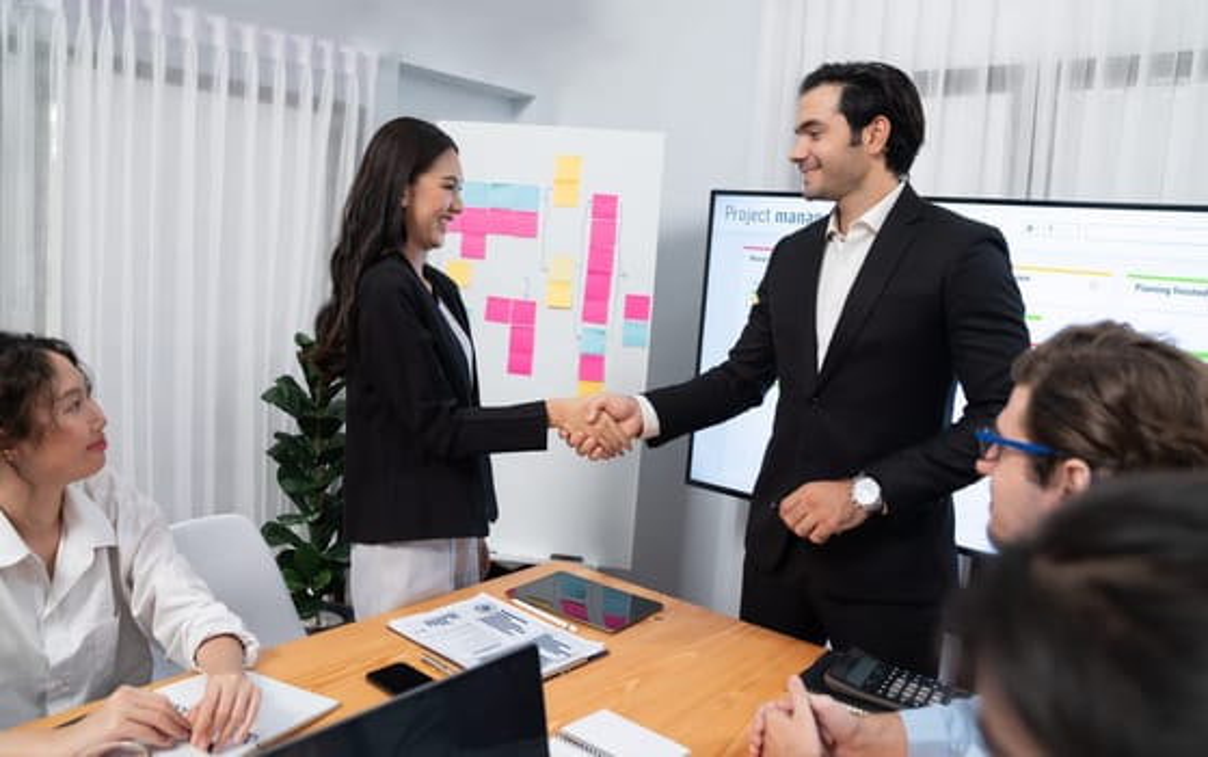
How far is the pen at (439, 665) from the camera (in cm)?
145.6
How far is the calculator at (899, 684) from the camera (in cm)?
136.8
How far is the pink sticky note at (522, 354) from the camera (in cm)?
318.9
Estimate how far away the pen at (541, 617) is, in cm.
168.7
